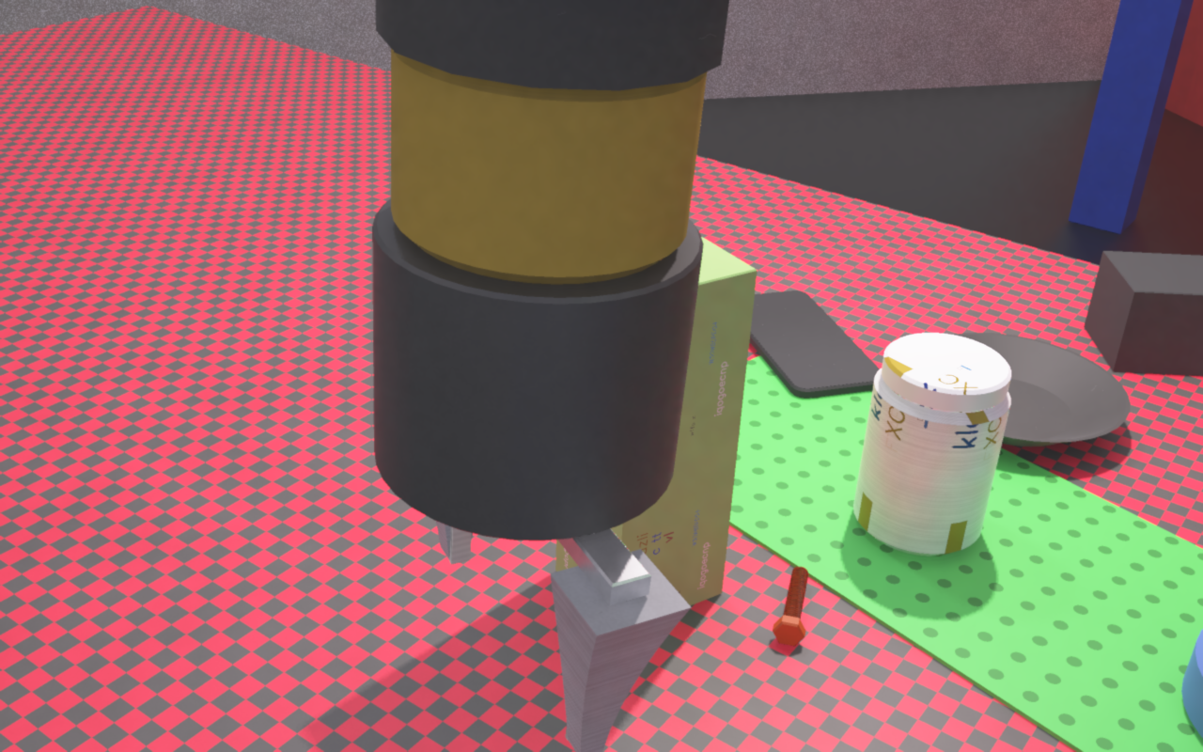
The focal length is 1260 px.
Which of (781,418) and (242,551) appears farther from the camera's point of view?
(781,418)

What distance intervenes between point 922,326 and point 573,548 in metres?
0.817

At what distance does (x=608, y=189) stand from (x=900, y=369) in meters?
0.517

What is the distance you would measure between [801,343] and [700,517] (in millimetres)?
328

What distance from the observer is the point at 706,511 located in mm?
694

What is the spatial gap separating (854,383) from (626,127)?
72.5 centimetres

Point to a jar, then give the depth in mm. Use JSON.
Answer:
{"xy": [932, 443], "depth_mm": 725}

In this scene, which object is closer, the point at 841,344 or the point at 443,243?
the point at 443,243

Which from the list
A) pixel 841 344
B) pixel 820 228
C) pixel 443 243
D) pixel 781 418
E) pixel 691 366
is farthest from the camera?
pixel 820 228

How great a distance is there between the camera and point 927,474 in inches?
28.95

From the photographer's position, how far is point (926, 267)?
1.152m

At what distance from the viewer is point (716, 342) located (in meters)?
0.640

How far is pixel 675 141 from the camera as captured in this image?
0.248 m

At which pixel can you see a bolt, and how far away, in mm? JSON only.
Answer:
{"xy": [792, 610], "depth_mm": 705}

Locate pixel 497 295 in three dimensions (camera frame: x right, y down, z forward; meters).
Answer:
(-0.020, -0.016, 0.247)

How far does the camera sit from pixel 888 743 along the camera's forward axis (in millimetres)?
637

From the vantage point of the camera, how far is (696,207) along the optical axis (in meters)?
1.258

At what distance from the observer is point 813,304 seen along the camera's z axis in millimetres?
1051

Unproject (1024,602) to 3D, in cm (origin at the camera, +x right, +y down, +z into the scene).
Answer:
(24.6, 13.1, 73.5)
